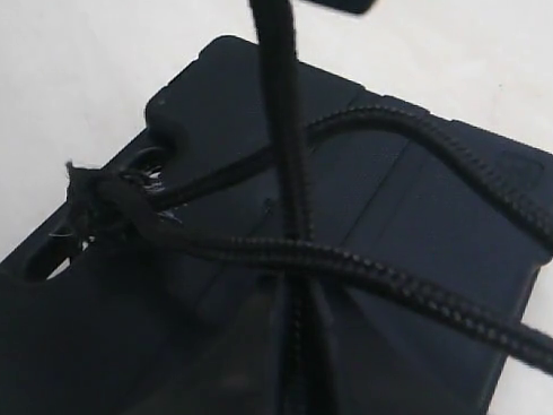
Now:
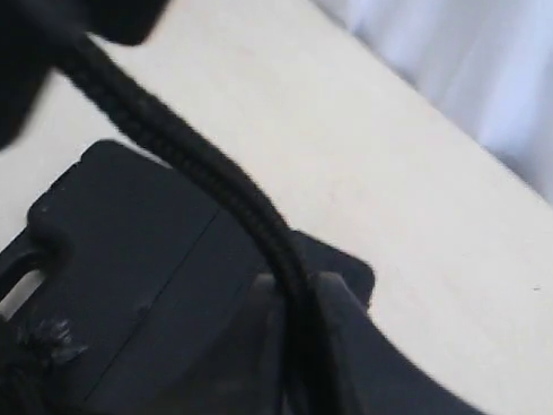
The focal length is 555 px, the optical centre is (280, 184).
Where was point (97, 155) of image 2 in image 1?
[216, 53]
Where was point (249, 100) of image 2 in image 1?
[389, 8]
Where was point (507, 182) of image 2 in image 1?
out of view
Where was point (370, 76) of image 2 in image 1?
out of view
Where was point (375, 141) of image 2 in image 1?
[549, 43]
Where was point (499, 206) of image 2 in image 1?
out of view
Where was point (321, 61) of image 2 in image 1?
out of view
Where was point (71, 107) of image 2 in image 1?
[198, 27]
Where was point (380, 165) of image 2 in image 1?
out of view
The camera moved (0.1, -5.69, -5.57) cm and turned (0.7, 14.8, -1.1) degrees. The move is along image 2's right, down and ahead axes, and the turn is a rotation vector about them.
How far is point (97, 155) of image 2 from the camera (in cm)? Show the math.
Match in image 1: (216, 53)
Lens distortion: small
With the camera's turn undone = (216, 53) rotated by (-0.7, -14.8, 1.1) degrees = (66, 49)
Shift in y = 49 - 155 = -106 px
Pixels from centre = 49 - 184 = -135 px
Depth = (focal length × move down - pixels from centre × move ahead) / shift = (555 × (-5.69) - (-135) × (-5.57)) / (-106) = (-3157.95 - 751.95) / (-106) = -3909.9 / (-106) = 36.9 cm
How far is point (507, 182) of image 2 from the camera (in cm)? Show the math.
Match in image 1: out of view, so can't triangulate
Depth ≈ 51.0 cm
